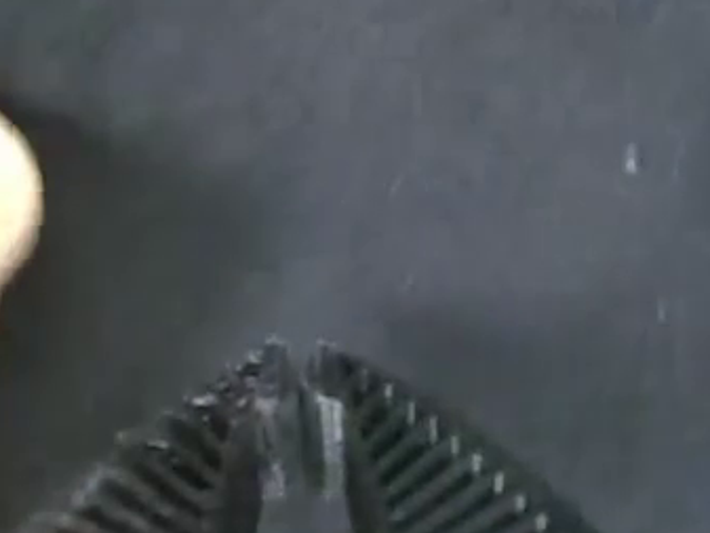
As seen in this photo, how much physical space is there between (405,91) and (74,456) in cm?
7.7

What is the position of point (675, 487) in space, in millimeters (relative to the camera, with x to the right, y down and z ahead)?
(56, 39, 169)

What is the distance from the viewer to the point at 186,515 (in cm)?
10.2

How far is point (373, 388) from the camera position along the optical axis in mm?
126

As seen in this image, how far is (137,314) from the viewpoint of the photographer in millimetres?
146

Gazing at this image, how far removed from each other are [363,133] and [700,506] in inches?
3.62

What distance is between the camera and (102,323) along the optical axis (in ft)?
0.478

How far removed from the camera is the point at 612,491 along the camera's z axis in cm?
16.7

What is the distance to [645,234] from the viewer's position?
0.150 meters

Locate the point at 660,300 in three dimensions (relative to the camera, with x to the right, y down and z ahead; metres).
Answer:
(0.050, 0.005, 0.155)

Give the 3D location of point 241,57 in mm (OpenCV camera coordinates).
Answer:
(-16, -29, 133)

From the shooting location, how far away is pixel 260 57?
0.439ft

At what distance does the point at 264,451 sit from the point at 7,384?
49mm

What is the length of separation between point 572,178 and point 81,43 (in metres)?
0.074

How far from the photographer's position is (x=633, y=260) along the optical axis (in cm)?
15.1

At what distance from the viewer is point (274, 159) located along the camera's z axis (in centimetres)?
13.9

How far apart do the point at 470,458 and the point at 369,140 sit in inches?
2.02
